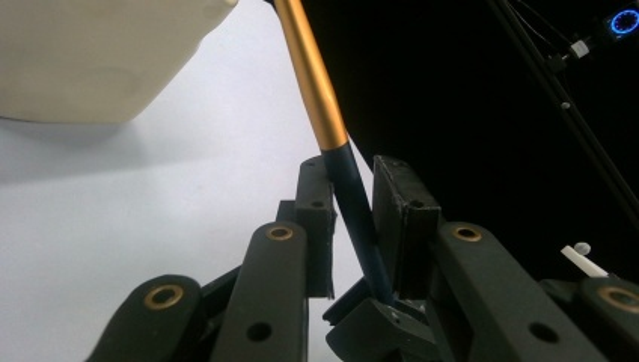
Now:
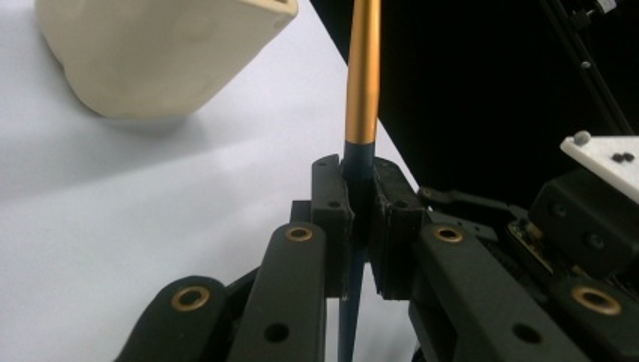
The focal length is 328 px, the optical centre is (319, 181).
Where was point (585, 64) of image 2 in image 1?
[565, 104]
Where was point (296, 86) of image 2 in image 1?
[264, 109]
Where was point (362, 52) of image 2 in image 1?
moved
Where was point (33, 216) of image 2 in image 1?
out of view
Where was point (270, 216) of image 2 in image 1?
[215, 245]
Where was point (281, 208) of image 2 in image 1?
[230, 237]
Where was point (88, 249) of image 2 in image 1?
out of view
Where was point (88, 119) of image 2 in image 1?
out of view
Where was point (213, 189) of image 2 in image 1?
[141, 209]
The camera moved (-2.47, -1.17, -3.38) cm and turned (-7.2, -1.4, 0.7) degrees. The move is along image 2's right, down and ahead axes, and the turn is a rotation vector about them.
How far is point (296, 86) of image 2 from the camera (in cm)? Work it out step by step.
Match in image 1: (264, 109)
Lens distortion: small
Corrected for the turn = (264, 109) rotated by (7.2, 1.4, -0.7) degrees = (269, 65)
Disparity in x = 269 - 296 = -27 px
Pixels from centre = 269 - 319 = -50 px
Depth = (focal length * move right - pixels from centre * move ahead) / disparity = (328 * (-2.47) - (-50) * (-3.38)) / (-27) = (-810.16 - 169) / (-27) = -979.16 / (-27) = 36.3 cm
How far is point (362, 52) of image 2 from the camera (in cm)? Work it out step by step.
Match in image 1: it moved, so can't triangulate
Depth ≈ 8.5 cm
